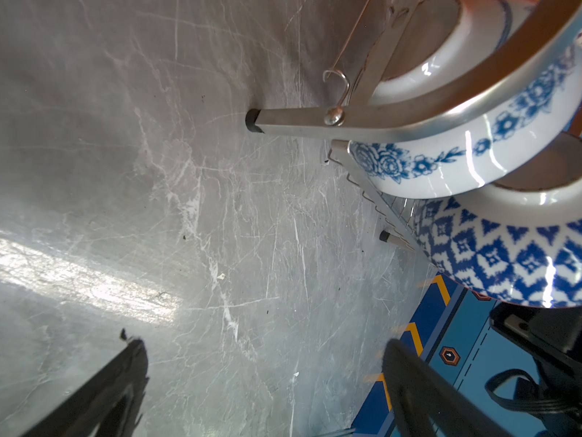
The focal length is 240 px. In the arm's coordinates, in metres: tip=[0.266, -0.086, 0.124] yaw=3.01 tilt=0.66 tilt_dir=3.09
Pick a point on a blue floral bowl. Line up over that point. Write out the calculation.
Blue floral bowl: at (474, 152)
Spot straight below the gripper: (166, 235)
Gap right in the picture ≈ 0.112 m
Gap up in the picture ≈ 0.063 m
Picture right, in the arm's axes = (cos(yaw), sin(yaw)) = (cos(3.01), sin(3.01)) = (-0.991, 0.131)
Picture up, in the arm's axes = (-sin(yaw), cos(yaw)) = (-0.131, -0.991)
Move = gap right × picture right + gap up × picture up = 0.112 × (-0.991, 0.131) + 0.063 × (-0.131, -0.991) = (-0.119, -0.048) m
Target = tip + move = (0.266, -0.086) + (-0.119, -0.048) = (0.147, -0.134) m
Length of the move = √((-0.119)² + (-0.048)²) = 0.128 m
Lined up before moving (within 0.02 m)? 0.128 ≥ 0.02, so no
